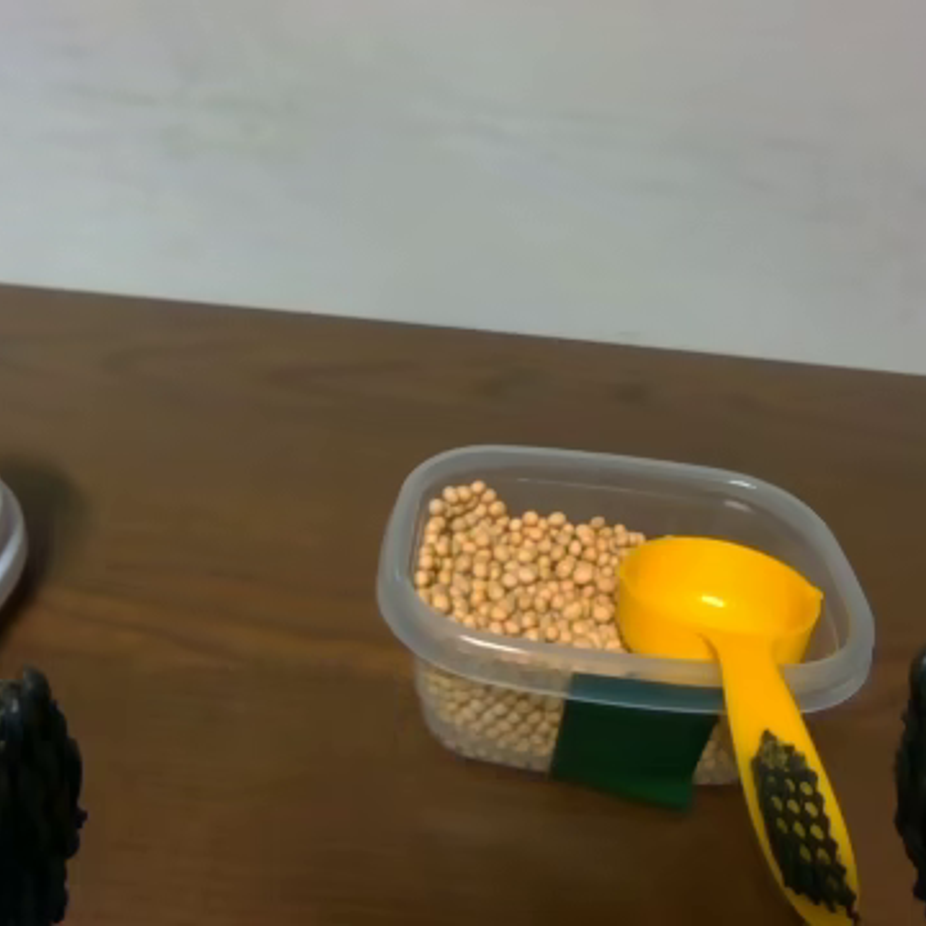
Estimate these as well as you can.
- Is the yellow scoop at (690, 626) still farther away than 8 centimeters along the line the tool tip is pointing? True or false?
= True
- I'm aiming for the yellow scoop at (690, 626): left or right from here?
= right
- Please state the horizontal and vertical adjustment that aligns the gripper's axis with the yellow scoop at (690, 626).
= Right: 6.9 centimeters, down: 8.5 centimeters
